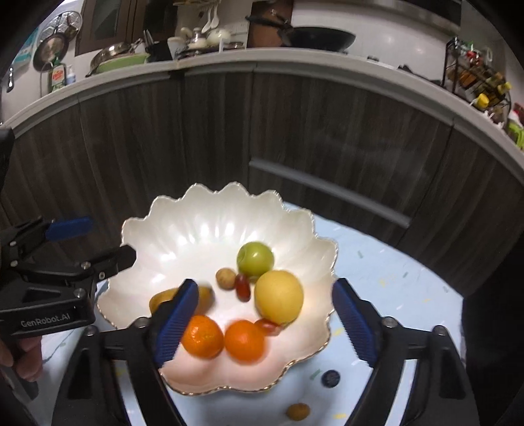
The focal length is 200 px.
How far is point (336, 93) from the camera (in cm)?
42.3
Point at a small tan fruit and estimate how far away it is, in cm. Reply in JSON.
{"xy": [225, 279], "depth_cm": 23.7}
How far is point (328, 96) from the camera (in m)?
0.440
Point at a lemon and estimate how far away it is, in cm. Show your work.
Location: (279, 297)
Edges: (253, 298), (304, 298)
Apparent size = 304 - 253 = 51 px
Actual size ≈ 5.4 cm
Distance from the camera = focal length * actual size / apparent size = 200 * 5.4 / 51 = 21.2 cm
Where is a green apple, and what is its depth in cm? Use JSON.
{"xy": [255, 258], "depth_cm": 23.8}
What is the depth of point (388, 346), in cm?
5.6
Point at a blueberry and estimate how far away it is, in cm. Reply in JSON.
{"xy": [330, 378], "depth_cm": 16.5}
